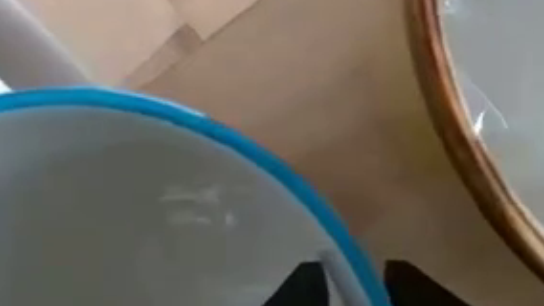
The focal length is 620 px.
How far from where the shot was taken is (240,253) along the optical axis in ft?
0.42

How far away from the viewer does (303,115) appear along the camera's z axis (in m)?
0.18

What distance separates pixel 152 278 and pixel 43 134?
0.150 ft

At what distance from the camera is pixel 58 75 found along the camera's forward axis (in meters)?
0.14

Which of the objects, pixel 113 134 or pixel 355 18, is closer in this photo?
pixel 113 134

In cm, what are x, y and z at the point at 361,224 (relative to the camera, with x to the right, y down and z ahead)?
(2.6, 2.1, 18.0)

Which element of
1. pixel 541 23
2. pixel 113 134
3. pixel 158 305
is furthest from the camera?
pixel 541 23

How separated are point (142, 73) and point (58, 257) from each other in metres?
0.12

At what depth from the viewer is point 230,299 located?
132 mm

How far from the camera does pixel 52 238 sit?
119 mm

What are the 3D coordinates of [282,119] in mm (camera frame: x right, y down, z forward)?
(3, -10, 181)

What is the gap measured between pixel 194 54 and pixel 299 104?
3.4 centimetres

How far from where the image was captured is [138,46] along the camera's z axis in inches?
9.02

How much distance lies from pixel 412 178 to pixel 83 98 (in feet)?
0.38

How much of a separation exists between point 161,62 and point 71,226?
11.9cm

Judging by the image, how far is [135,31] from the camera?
9.02 inches

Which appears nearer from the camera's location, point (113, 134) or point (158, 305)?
point (113, 134)

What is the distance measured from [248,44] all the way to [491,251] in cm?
9.4

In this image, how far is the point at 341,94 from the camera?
0.18 m

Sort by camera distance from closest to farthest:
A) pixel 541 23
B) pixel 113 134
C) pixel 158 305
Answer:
1. pixel 113 134
2. pixel 158 305
3. pixel 541 23

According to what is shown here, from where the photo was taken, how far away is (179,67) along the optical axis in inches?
7.25

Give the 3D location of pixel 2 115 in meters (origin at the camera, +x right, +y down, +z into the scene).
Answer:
(-0.037, -0.005, 0.087)

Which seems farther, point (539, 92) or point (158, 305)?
point (539, 92)
